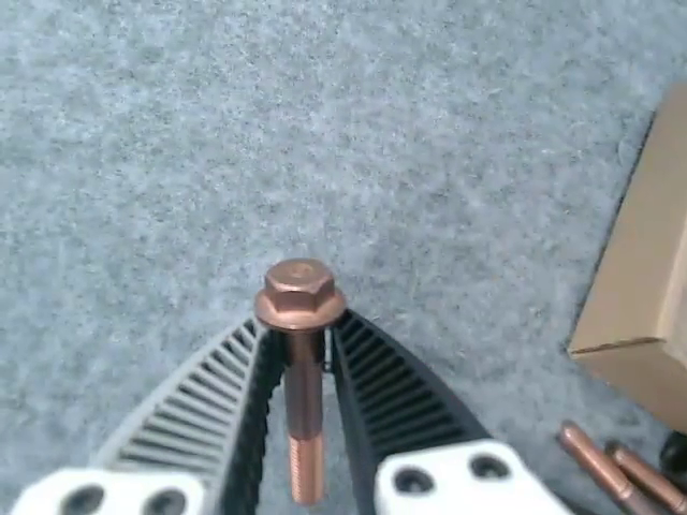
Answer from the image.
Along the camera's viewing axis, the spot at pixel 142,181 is 16.2 centimeters out.
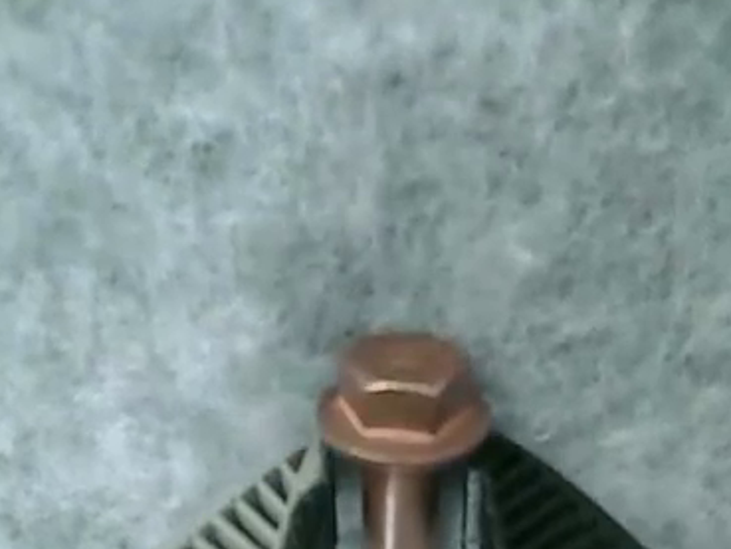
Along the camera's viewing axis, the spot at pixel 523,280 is 10.2 centimeters out.
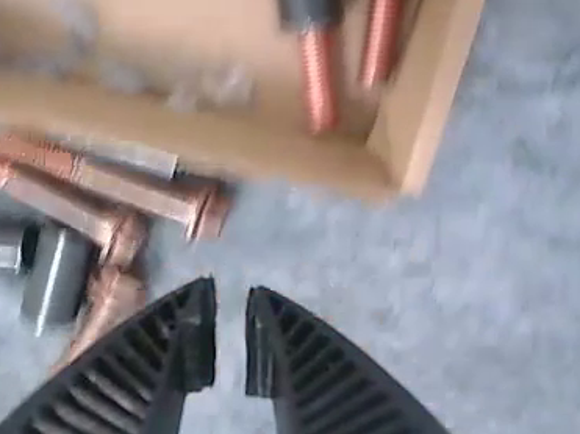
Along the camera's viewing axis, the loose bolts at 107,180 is 21.1 centimeters out.
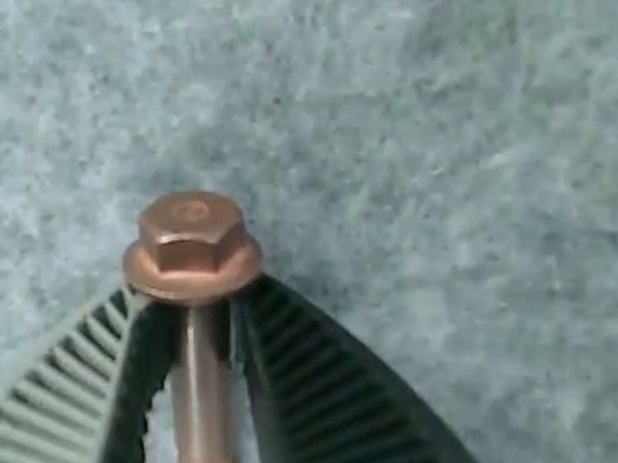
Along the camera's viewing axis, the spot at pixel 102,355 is 10.1 centimeters out.
